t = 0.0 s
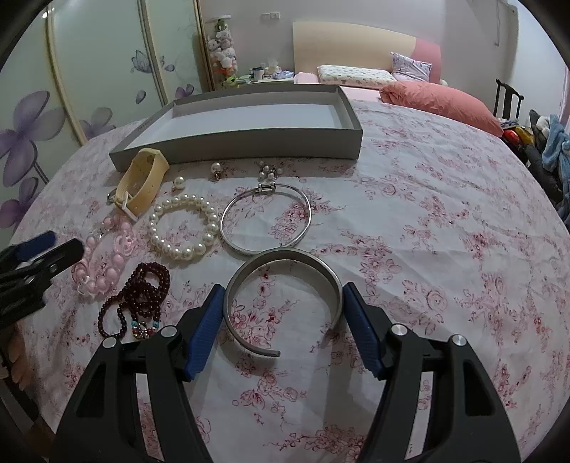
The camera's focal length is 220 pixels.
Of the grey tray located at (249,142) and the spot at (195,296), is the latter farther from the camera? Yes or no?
no
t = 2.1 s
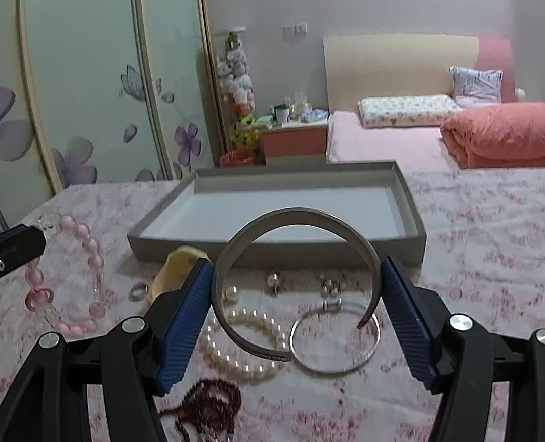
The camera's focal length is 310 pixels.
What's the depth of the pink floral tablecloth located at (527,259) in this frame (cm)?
about 24.0 cm
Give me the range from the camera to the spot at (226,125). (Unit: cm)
about 225.7 cm
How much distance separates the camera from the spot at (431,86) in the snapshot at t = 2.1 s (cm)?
about 185.1 cm
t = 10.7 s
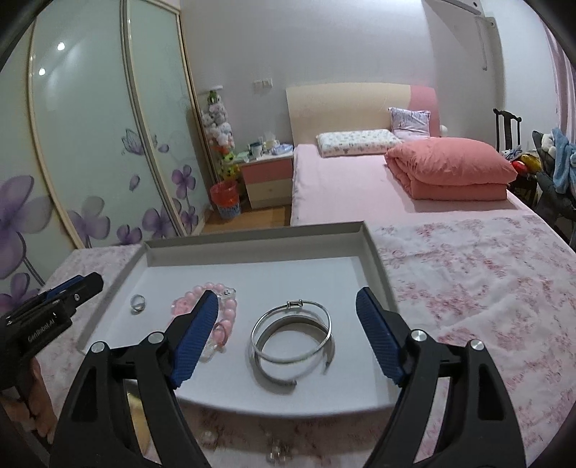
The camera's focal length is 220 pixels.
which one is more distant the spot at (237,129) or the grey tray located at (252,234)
the spot at (237,129)
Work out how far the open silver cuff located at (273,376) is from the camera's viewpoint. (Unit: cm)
about 15.1 cm
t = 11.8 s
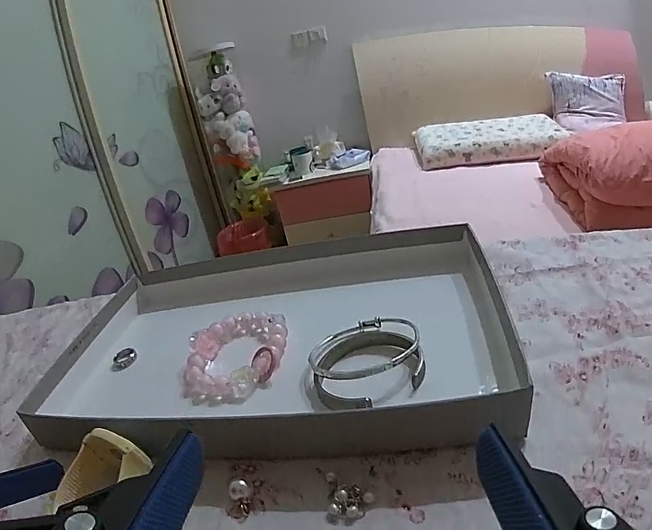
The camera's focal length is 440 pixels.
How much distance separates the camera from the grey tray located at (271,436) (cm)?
about 20.4 cm
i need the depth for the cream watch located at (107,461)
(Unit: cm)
about 21.2 cm
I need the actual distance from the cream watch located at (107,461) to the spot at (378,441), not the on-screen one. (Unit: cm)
about 15.5 cm
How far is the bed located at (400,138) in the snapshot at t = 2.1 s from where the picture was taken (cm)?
about 152.3 cm
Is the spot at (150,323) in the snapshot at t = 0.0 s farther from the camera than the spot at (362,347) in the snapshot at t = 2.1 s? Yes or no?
no
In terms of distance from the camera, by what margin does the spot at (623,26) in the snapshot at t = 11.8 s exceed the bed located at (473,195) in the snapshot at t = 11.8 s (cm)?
about 29.7 cm
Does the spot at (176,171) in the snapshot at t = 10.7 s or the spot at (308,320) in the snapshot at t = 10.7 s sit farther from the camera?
the spot at (176,171) in the snapshot at t = 10.7 s
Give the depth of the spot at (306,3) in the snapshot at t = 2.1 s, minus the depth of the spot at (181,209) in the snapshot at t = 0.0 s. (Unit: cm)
164.4 cm
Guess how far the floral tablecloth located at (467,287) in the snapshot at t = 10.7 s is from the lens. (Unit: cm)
about 18.0 cm
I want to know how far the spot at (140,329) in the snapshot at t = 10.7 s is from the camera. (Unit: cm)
about 20.2 cm
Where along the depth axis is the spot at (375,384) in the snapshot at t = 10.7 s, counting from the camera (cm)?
about 13.2 cm
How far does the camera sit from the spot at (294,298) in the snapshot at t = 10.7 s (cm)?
about 22.1 cm
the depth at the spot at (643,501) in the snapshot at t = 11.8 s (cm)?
about 13.4 cm
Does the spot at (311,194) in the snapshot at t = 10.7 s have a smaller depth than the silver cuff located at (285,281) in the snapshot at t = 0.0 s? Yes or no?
no
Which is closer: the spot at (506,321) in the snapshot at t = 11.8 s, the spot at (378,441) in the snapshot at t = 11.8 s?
the spot at (378,441) in the snapshot at t = 11.8 s
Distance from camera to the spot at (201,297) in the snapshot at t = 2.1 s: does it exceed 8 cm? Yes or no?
yes
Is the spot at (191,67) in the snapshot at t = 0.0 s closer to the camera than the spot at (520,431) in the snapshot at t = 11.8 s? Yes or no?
no
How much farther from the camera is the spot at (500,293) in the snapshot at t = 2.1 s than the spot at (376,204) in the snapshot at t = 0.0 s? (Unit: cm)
4.9 cm
